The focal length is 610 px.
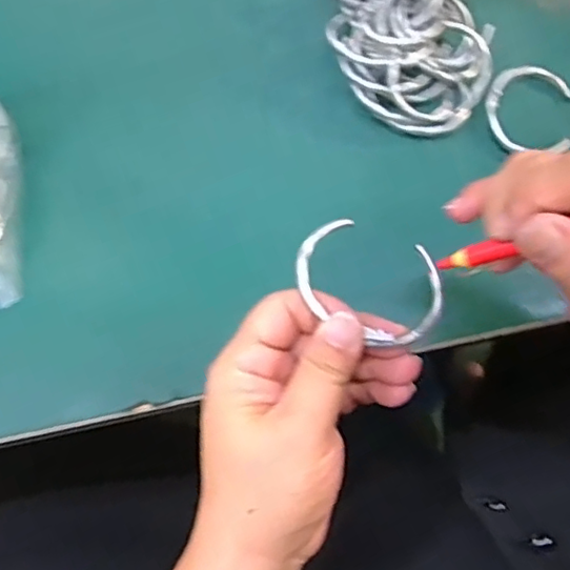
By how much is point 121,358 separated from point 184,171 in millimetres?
123

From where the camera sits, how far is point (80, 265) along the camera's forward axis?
389mm

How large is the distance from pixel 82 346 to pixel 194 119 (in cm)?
15.9

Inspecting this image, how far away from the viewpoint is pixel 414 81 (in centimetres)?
37.6

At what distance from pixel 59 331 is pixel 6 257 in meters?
0.054

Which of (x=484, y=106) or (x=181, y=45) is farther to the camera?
(x=181, y=45)

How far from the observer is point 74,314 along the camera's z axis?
0.388 meters

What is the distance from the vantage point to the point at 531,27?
39.3 centimetres

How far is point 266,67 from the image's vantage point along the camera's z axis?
0.403 metres

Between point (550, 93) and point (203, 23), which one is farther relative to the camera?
point (203, 23)

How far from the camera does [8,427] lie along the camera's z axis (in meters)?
0.372

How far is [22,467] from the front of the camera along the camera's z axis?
1.463ft

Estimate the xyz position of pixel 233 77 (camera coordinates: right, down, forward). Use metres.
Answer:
(-0.034, -0.141, 0.405)

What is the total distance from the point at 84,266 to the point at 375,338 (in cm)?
20.8

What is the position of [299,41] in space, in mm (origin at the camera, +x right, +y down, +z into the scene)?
(10, -167, 405)

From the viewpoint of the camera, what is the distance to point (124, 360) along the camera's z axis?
0.392 metres

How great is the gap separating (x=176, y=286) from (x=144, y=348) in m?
0.043

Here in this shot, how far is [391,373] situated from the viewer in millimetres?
273

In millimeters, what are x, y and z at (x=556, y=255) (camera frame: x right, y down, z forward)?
(96, -11, 211)

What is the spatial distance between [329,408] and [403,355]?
45 millimetres
